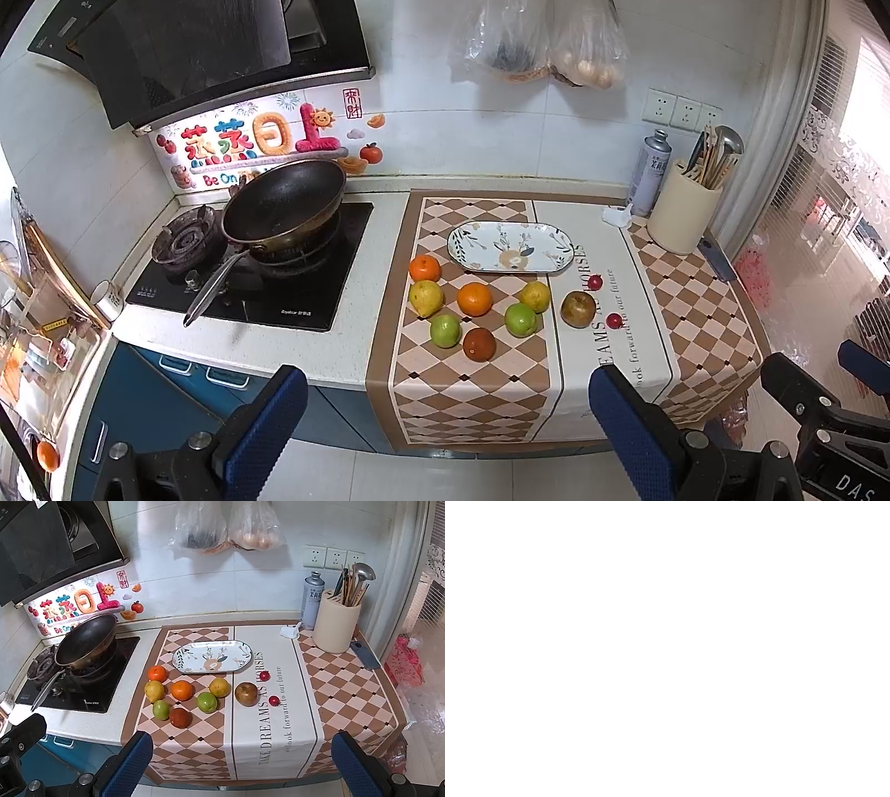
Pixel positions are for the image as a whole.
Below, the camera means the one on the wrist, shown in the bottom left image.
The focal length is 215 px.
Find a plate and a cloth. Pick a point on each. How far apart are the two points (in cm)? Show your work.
Plate: at (237, 663), depth ≈ 72.5 cm
Cloth: at (267, 731), depth ≈ 55.4 cm
Offset across the image ≈ 20.5 cm
Depth offset = 72.5 − 55.4 = 17.1 cm
Straight-line distance = √(offset across the image² + depth offset²) = √(20.5² + 17.1²) = 26.7 cm
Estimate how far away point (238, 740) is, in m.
0.540
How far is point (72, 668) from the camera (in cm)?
58.3
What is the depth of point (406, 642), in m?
1.498
